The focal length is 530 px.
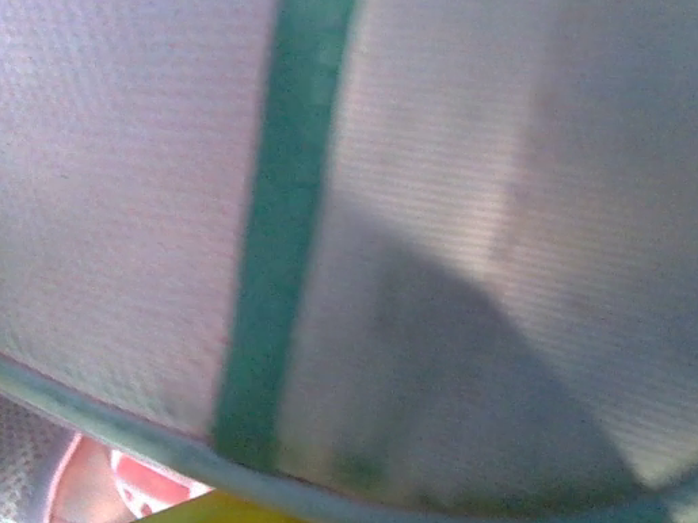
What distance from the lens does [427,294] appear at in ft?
0.20

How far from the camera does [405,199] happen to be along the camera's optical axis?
60 millimetres

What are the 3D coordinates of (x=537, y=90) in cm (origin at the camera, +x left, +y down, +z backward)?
(-2.0, -1.8, -5.6)

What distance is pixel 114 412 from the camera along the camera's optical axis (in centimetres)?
7.6

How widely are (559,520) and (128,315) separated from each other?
6.1 cm

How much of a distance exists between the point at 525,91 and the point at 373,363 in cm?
3.5

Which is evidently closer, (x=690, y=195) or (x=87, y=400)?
(x=690, y=195)

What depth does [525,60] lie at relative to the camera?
0.183ft

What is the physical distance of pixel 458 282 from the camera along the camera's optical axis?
0.199 feet

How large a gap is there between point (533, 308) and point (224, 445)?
0.04 meters

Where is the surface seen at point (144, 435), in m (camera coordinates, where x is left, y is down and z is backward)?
(0.029, 0.024, -0.073)

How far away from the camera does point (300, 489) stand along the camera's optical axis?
67mm

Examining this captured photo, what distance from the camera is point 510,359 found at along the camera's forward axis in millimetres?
61

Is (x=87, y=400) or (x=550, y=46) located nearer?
(x=550, y=46)

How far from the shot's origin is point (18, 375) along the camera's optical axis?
8.0cm

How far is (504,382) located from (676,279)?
0.02m

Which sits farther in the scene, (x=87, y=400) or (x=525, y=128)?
(x=87, y=400)

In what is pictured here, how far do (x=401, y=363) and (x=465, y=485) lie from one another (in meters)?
0.02

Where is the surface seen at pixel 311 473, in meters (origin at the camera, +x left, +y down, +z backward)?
(0.005, 0.028, -0.069)

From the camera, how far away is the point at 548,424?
0.06 meters
